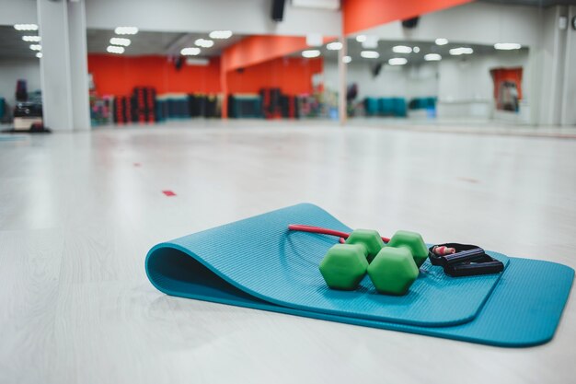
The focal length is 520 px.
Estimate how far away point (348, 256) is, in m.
1.479
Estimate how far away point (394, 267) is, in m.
1.429
